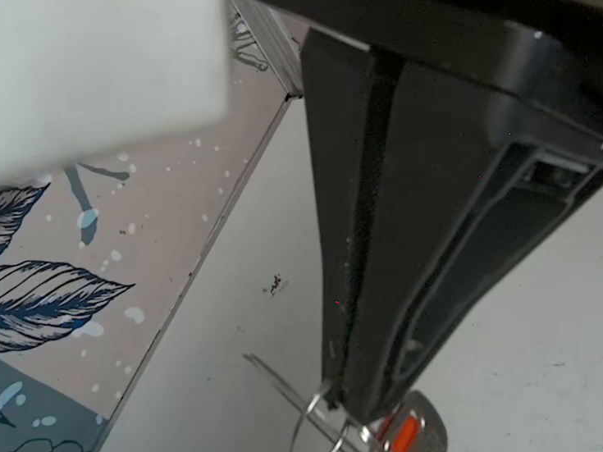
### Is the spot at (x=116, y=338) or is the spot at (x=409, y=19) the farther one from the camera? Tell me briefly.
I'd go with the spot at (x=116, y=338).

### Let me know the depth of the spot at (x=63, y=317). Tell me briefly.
Looks like 68.5 centimeters.

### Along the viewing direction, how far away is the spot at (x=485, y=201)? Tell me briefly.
The camera is 9.1 centimeters from the spot at (x=485, y=201).

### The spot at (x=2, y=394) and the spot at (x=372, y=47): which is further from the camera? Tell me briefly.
It's the spot at (x=2, y=394).

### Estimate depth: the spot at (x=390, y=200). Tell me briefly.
It's about 10.0 centimeters away.

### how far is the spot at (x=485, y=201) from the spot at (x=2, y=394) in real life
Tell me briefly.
They're about 66.7 centimeters apart.

